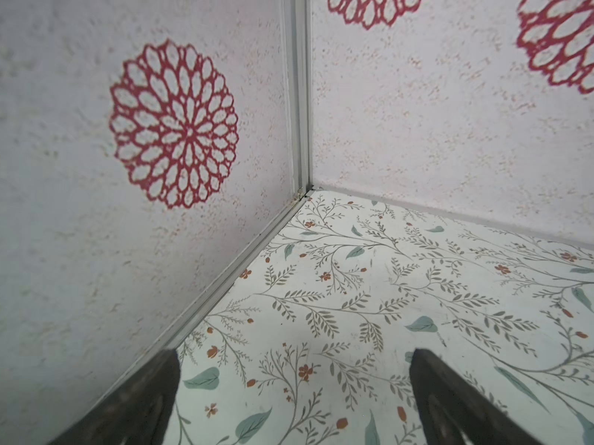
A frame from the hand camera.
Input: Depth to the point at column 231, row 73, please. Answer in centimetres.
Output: From the lens, the point at column 231, row 73 is about 32.6 cm away.
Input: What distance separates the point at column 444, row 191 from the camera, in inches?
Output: The point at column 444, row 191 sits 17.0 in from the camera.
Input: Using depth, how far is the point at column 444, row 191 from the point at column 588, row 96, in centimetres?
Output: The vector from the point at column 444, row 191 to the point at column 588, row 96 has a length of 18.4 cm.
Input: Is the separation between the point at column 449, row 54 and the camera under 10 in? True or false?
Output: False
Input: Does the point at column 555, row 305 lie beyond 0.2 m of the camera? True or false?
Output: True
